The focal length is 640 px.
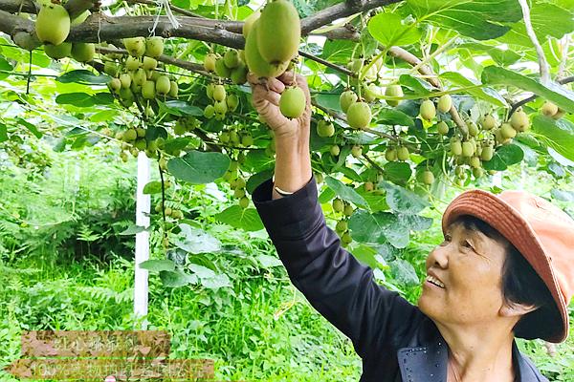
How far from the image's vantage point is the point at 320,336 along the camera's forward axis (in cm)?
358

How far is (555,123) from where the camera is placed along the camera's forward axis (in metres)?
1.16

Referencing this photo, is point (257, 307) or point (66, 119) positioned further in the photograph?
point (257, 307)

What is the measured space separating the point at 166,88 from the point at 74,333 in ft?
7.50

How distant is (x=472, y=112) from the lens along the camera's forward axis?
4.18ft

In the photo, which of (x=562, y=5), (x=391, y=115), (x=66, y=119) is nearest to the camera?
(x=562, y=5)

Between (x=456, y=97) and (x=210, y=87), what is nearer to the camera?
(x=210, y=87)

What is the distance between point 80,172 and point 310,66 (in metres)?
3.94

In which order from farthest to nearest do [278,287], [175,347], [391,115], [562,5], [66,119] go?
[278,287], [175,347], [66,119], [391,115], [562,5]

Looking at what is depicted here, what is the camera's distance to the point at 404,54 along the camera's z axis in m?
1.10

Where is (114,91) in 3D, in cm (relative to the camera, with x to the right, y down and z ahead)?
(-30, -17, 110)

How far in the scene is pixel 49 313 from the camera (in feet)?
11.5

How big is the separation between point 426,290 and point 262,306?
2.68m

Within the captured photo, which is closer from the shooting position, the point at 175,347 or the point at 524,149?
the point at 524,149

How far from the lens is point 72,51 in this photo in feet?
2.54

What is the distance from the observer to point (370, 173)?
1.45 metres

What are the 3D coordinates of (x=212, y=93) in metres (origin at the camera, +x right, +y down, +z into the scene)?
(-0.13, -0.17, 1.10)

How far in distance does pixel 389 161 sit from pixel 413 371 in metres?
0.48

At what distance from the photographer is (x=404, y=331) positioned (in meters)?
1.11

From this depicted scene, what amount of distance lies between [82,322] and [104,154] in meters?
1.94

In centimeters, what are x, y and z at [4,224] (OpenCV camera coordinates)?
(-173, 21, 395)

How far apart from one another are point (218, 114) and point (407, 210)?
0.40 m

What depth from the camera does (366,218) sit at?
50.8 inches
